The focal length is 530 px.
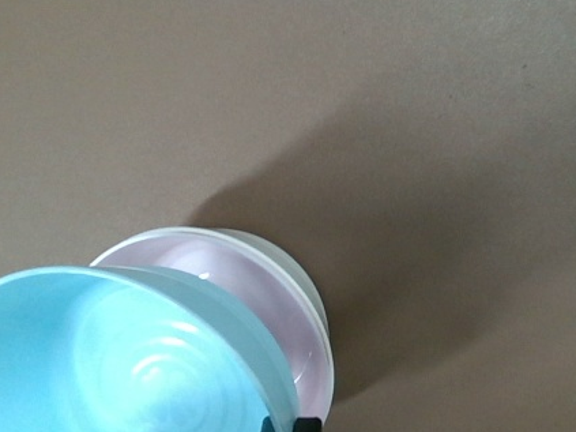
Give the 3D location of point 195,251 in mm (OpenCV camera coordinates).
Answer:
(-39, 15, 228)

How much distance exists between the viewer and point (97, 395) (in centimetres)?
18.8

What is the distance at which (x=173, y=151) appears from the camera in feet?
0.838

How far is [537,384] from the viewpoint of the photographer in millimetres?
231

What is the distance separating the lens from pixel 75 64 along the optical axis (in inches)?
10.13

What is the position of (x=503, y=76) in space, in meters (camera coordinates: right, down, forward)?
(0.088, -0.057, 0.213)

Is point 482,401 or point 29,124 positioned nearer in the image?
point 482,401

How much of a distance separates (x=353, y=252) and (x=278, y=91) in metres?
0.079

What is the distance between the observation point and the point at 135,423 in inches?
7.44

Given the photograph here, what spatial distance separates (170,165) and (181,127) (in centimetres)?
1.9

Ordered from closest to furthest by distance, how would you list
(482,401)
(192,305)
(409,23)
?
(192,305)
(409,23)
(482,401)

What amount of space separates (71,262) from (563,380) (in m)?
0.247

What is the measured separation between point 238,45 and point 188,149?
52 mm

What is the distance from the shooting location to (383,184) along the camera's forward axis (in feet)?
0.767

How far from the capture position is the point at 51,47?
0.258 metres

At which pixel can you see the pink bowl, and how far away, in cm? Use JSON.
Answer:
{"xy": [258, 295], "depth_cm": 22.7}

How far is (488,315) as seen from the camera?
0.759ft

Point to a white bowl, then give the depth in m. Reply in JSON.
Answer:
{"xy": [297, 281], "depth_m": 0.233}

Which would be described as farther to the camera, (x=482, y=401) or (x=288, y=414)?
(x=482, y=401)
